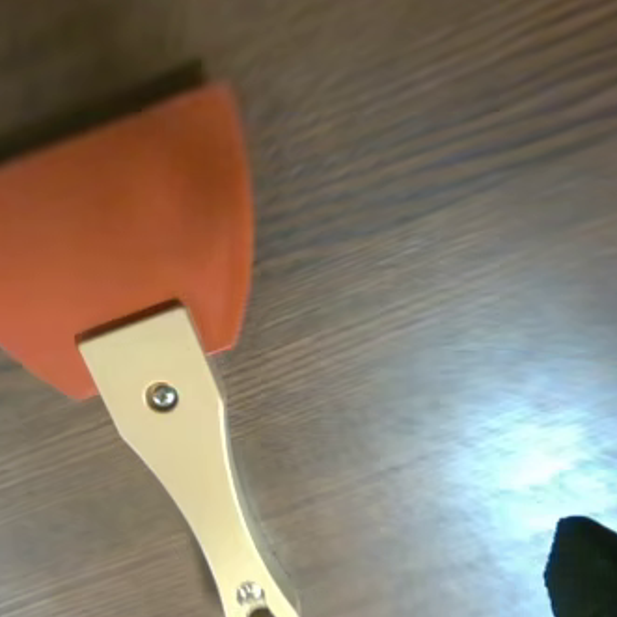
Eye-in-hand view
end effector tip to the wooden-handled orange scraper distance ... 4.2 inches
